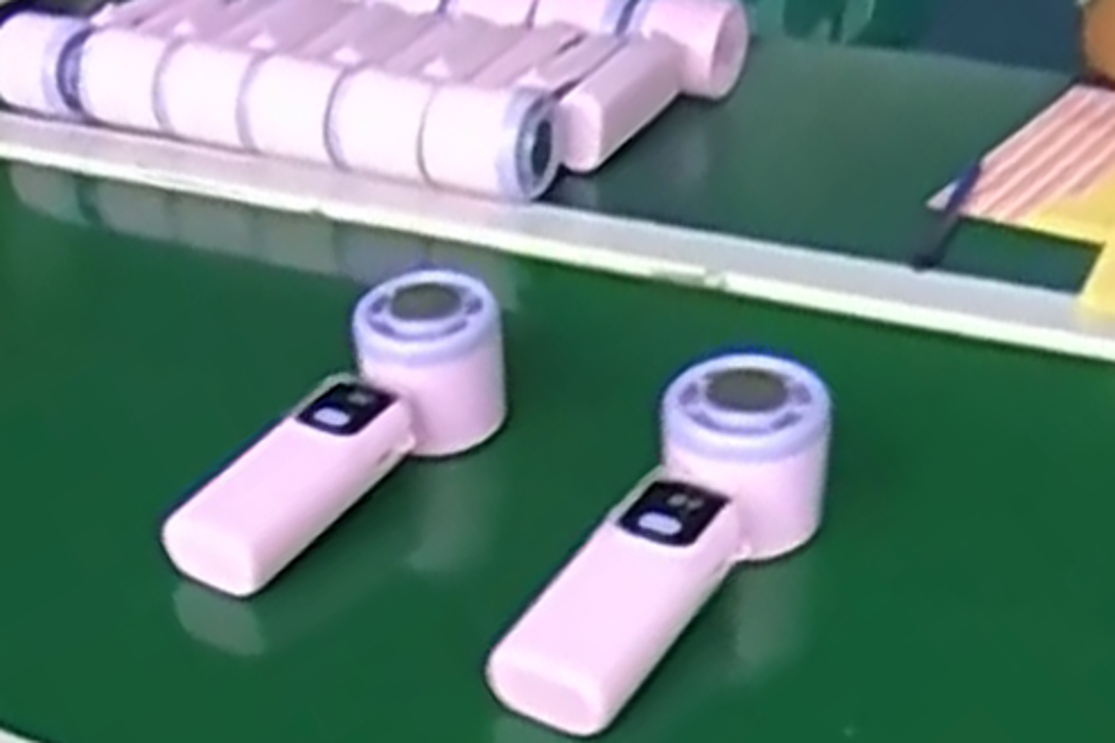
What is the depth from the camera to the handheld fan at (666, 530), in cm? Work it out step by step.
Edges: (801, 362), (555, 732)
Actual size across the view ~ 15.1 cm
Size in the image = sqrt((801 - 555)**2 + (732 - 362)**2) = 444 px
Focal length ~ 1650 px
Distance from the camera = focal length * actual size / size in the image = 1650 * 15.1 / 444 = 56.1 cm
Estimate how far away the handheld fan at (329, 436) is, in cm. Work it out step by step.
Edges: (161, 544), (502, 317)
Actual size across the view ~ 16.0 cm
Size in the image = sqrt((502 - 161)**2 + (544 - 317)**2) = 410 px
Distance from the camera = focal length * actual size / size in the image = 1650 * 16.0 / 410 = 64.4 cm
